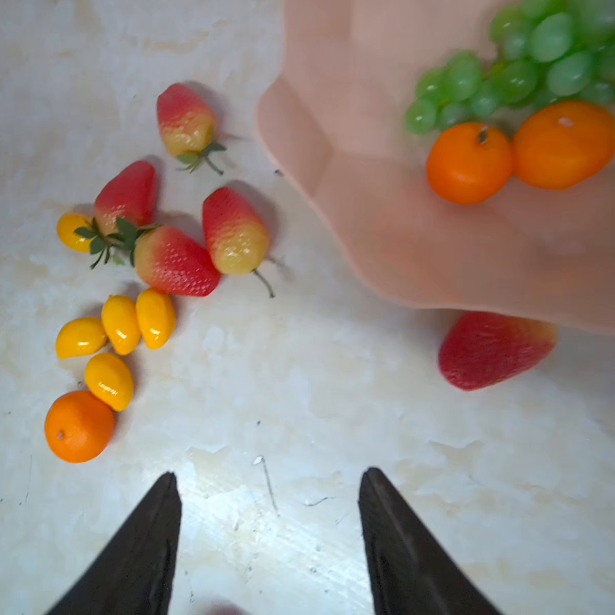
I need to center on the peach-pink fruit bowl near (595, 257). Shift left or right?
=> Right.
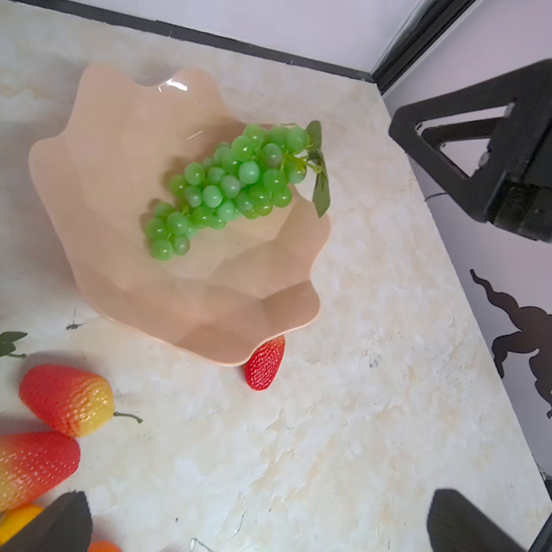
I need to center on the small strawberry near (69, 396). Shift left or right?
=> Left.
